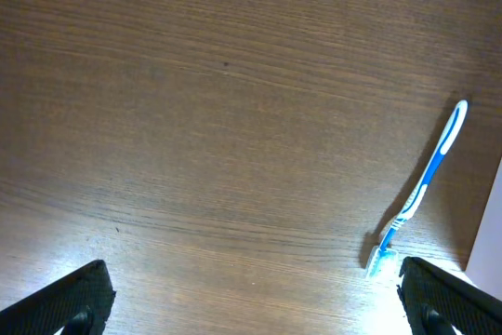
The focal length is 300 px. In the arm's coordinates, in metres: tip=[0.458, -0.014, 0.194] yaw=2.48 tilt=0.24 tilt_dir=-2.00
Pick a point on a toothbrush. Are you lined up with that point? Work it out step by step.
Toothbrush: at (383, 260)
Going straight down, the gripper lands at: (270, 157)
Error right in the picture ≈ 0.115 m
Error up in the picture ≈ -0.103 m
Picture right, in the arm's axes = (cos(yaw), sin(yaw)) = (cos(2.48), sin(2.48)) = (-0.789, 0.614)
Picture up, in the arm's axes = (-sin(yaw), cos(yaw)) = (-0.614, -0.789)
Move = error right * picture right + error up * picture up = 0.115 * (-0.789, 0.614) + (-0.103) * (-0.614, -0.789) = (-0.027, 0.152) m
Goal = tip + move = (0.458, -0.014) + (-0.027, 0.152) = (0.431, 0.138) m
Length of the move = sqrt((-0.027)^2 + 0.152^2) = 0.154 m
Lined up (within 0.02 m)? 0.154 >= 0.02, so no
